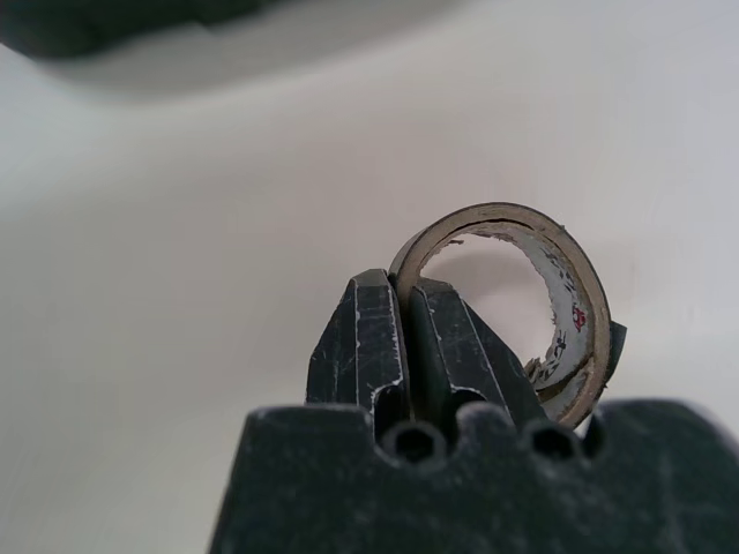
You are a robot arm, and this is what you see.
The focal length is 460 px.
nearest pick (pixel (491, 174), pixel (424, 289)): pixel (424, 289)
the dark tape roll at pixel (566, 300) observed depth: 11.0 cm
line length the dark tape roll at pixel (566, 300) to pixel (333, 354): 6.7 cm
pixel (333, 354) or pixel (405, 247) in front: pixel (333, 354)
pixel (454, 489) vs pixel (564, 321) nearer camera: pixel (454, 489)
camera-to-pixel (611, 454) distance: 5.5 cm
